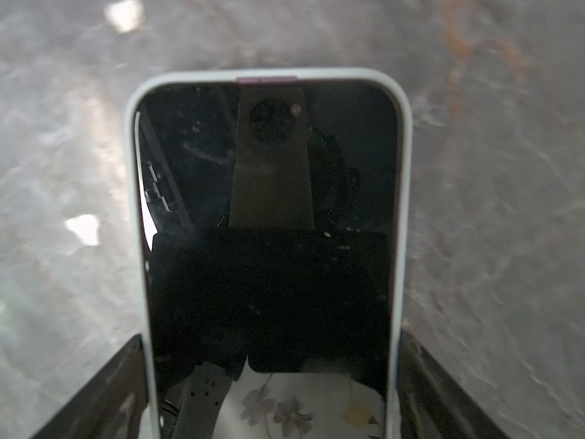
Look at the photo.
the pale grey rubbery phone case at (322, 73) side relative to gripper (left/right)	right
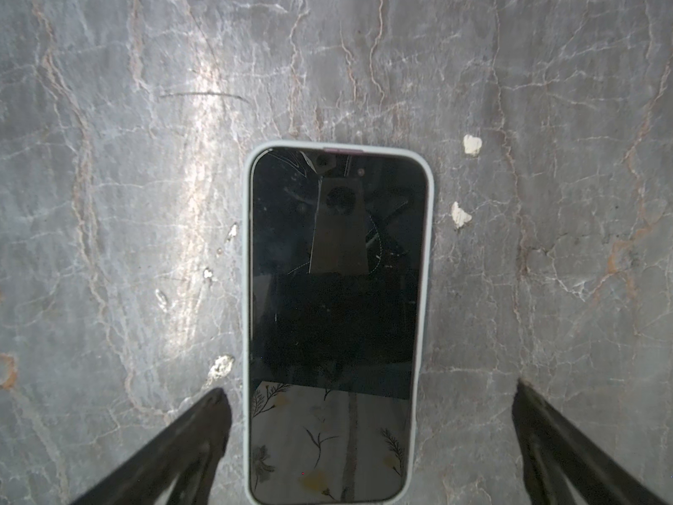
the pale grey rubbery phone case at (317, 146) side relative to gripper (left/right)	left
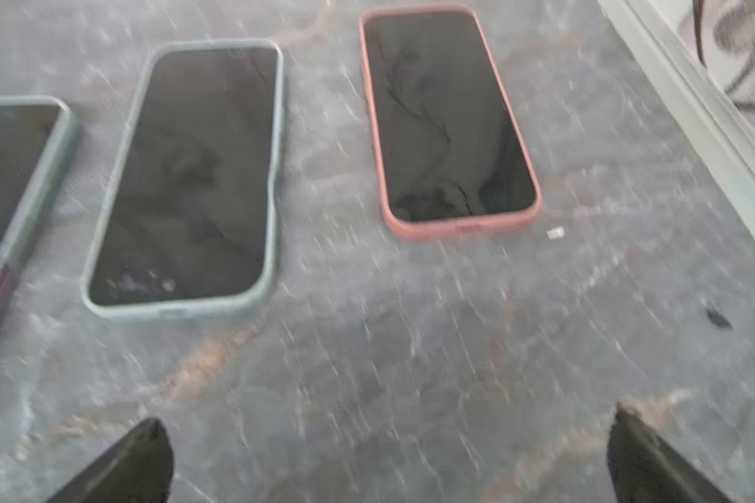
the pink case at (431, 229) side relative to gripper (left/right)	right
